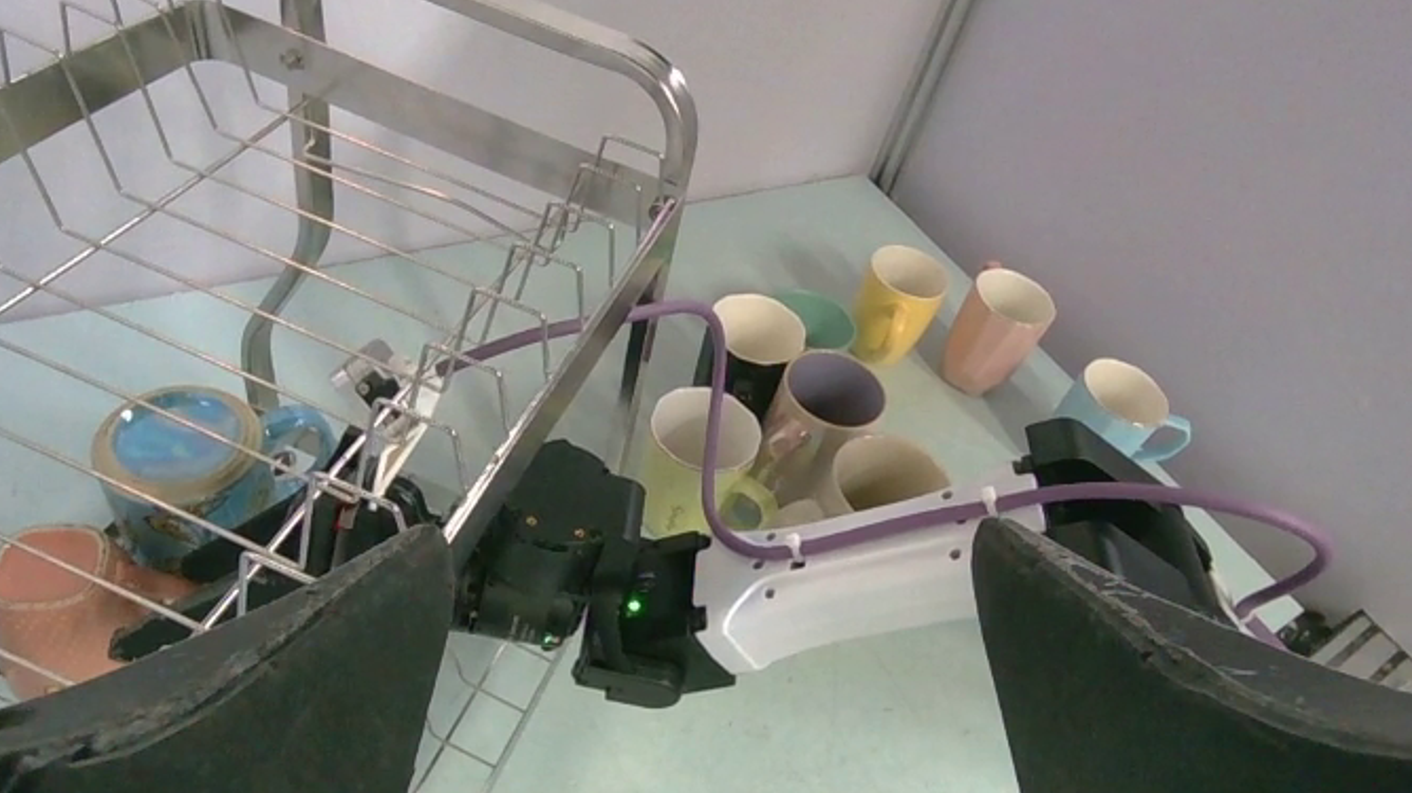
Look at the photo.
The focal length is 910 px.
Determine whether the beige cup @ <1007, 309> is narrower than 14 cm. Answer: yes
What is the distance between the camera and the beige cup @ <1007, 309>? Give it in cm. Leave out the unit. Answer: 89.2
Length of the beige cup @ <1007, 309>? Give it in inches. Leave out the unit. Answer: 4.9
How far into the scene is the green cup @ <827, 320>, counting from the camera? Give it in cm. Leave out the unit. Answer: 88.1
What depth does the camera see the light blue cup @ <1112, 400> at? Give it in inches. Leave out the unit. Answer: 32.4
